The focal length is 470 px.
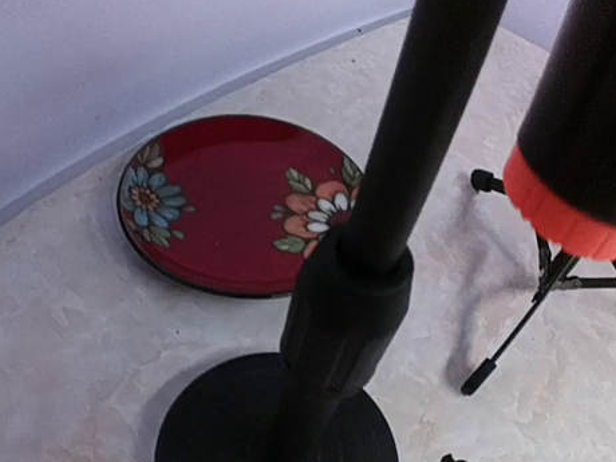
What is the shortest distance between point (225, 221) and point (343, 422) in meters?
0.139

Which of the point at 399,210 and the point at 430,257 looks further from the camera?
the point at 430,257

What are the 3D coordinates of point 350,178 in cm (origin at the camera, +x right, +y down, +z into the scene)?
(2.8, -3.5, 31.7)

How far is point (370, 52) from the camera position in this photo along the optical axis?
50.0cm

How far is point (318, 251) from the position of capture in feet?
0.306

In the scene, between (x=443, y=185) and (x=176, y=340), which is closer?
(x=176, y=340)

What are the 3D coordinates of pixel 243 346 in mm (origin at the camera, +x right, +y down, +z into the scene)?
(-33, 59, 236)

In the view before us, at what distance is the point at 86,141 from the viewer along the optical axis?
1.066 feet

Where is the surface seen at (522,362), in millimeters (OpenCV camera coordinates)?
(129, 77, 256)

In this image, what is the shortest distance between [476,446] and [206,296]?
16.5 centimetres

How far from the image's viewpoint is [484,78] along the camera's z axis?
1.711ft

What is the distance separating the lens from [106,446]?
0.186m

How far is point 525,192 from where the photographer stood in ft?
0.269

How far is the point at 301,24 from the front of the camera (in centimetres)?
47.6

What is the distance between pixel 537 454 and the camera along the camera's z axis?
0.710 ft

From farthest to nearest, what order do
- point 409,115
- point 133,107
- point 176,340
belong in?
point 133,107, point 176,340, point 409,115

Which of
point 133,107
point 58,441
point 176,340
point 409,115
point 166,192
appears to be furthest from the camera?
point 133,107

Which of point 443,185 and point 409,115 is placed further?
point 443,185

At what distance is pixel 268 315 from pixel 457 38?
0.212 m

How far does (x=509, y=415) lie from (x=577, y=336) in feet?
0.291

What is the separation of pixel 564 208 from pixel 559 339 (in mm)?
242

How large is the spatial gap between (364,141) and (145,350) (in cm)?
24.0

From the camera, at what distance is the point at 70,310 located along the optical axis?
23.0 centimetres
